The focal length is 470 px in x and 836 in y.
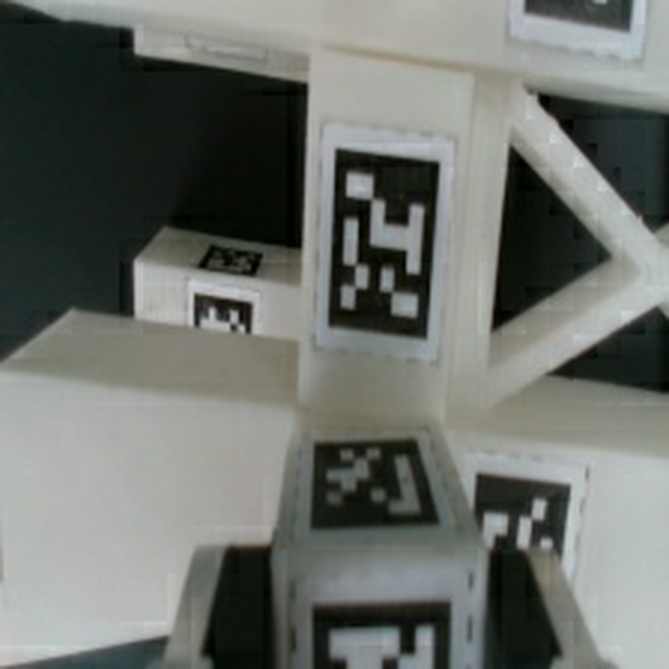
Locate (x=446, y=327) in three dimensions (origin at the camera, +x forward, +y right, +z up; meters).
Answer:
(0.095, 0.022, 0.000)

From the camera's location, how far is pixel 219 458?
100 millimetres

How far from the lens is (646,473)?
0.325 feet

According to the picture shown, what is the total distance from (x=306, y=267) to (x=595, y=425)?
0.219ft

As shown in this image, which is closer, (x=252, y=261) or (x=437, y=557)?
(x=437, y=557)

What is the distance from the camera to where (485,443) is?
0.320 ft

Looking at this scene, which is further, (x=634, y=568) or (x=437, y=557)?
(x=634, y=568)

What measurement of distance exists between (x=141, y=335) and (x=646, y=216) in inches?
7.41

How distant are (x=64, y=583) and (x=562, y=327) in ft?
0.369

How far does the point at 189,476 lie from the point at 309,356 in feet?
0.098

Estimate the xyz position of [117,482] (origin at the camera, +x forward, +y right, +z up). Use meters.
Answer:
(0.101, -0.047, -0.018)

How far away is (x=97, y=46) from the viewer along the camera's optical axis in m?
0.180

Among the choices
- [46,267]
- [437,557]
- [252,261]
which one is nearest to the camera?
[437,557]

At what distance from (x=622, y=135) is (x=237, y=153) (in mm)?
151

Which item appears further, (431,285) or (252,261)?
(252,261)

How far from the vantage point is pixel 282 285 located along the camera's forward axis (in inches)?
5.85

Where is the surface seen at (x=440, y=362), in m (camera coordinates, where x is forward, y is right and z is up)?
(0.096, 0.021, -0.004)

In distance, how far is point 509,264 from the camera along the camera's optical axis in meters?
0.191

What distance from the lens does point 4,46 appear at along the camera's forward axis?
0.179 metres

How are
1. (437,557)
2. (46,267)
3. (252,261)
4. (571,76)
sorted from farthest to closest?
(46,267)
(252,261)
(571,76)
(437,557)

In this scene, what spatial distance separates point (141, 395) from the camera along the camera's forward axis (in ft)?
0.323

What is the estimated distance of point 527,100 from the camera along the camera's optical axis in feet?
0.300

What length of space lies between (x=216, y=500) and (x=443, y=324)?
0.171 feet
